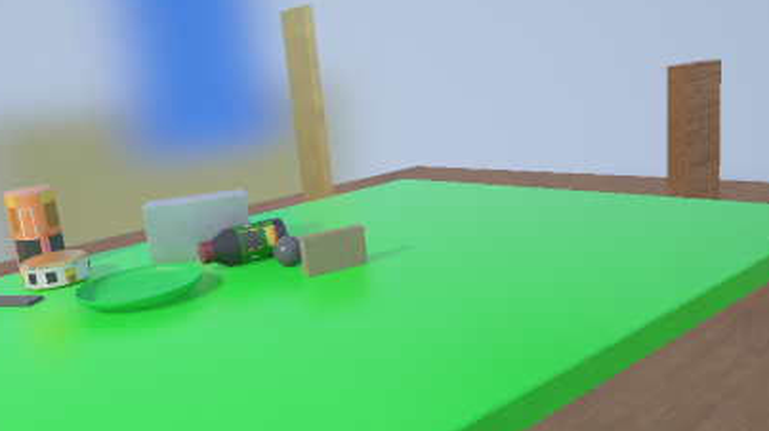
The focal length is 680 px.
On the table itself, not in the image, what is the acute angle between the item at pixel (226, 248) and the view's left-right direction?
32 deg.
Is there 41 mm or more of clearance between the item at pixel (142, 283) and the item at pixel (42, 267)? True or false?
True.
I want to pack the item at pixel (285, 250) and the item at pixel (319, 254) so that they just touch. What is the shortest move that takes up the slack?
27 mm.
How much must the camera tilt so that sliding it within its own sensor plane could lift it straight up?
12 deg.
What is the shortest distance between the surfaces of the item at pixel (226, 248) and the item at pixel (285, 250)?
23 mm.
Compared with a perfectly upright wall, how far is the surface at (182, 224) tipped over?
0 deg.
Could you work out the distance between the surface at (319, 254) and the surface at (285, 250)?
53 mm.
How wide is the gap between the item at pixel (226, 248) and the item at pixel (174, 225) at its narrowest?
19 mm.
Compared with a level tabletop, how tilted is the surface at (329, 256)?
90 deg.
